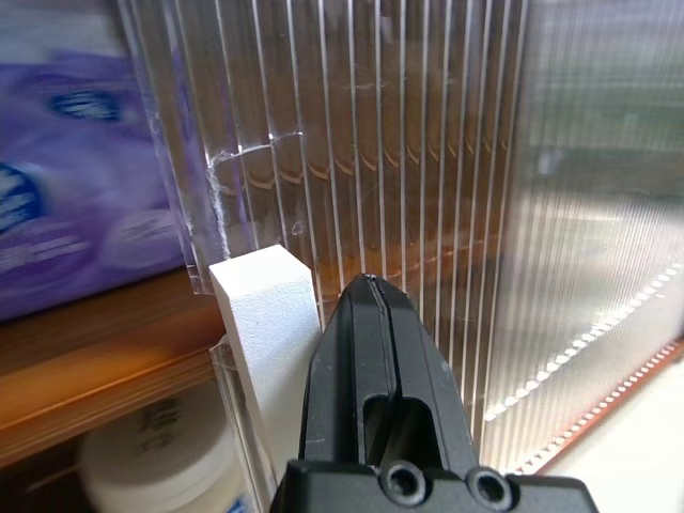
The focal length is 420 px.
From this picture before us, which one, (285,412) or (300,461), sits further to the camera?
(285,412)

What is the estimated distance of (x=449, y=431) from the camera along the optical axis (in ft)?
0.215

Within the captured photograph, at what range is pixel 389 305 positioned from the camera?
0.288ft

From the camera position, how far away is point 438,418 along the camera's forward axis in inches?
2.61

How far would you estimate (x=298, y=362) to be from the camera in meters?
0.089

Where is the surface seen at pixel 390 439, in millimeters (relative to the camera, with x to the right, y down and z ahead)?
(9, 31, 72)

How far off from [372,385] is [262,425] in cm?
3.4

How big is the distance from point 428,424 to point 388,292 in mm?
33

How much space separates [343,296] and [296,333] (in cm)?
1.4

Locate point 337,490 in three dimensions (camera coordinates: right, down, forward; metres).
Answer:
(-0.001, 0.029, 0.053)

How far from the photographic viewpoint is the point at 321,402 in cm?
6.6

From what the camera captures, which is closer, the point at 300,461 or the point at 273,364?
the point at 300,461

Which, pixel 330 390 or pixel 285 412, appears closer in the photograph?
pixel 330 390

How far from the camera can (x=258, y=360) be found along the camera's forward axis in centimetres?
8.6

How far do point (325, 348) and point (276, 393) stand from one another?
0.73 inches

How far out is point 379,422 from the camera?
0.069 m

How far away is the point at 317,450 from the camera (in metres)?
0.062
